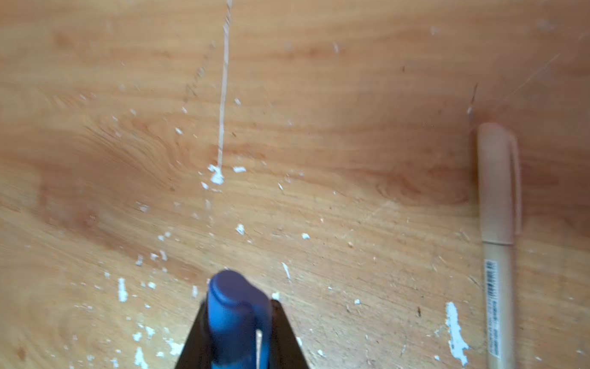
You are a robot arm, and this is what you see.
Question: Estimate the real-world distance between the beige pen at (499, 258) and pixel (414, 55). (Unit: centimeters)
Answer: 11.5 cm

Question: Estimate the real-world distance between pixel (215, 103) and pixel (219, 149). (Unit: centimeters)
Answer: 3.8 cm

Question: Estimate the real-world distance between pixel (417, 321) and pixel (247, 340). (Unit: centimeters)
Answer: 14.3 cm

Question: Estimate the real-world distance between pixel (249, 137) and pixel (439, 93). (Unit: centimeters)
Answer: 12.8 cm

Question: Relative to the camera, is pixel (219, 149) nearer than the beige pen at (499, 258)?
Answer: no

